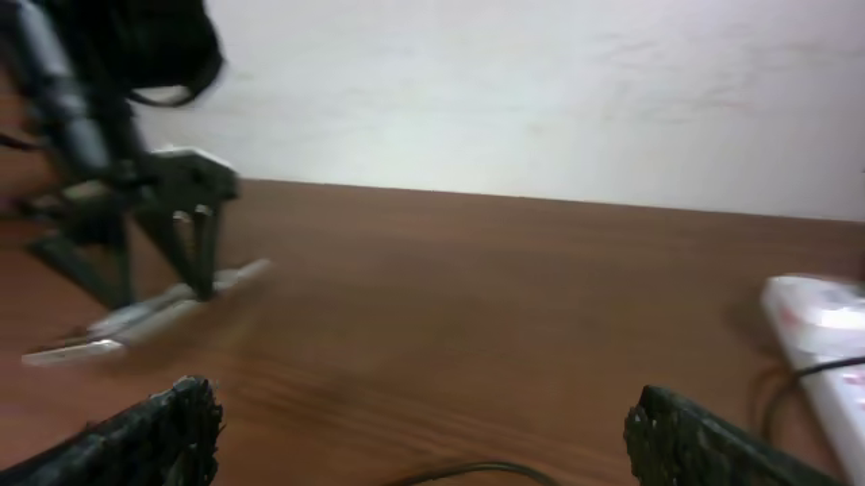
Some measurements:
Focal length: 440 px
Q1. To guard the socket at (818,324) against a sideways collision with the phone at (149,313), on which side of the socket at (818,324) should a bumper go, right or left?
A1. Left.

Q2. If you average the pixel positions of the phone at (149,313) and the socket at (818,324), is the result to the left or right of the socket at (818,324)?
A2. Left.

